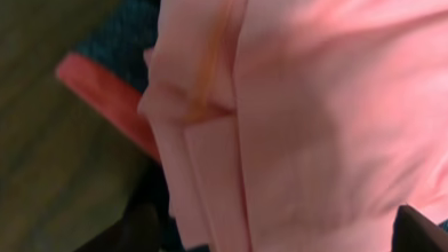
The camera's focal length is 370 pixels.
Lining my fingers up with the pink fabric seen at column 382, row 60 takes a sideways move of 3.9 cm to the right.
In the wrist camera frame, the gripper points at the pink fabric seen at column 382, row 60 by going up.
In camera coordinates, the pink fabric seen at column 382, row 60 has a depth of 13.7 cm.
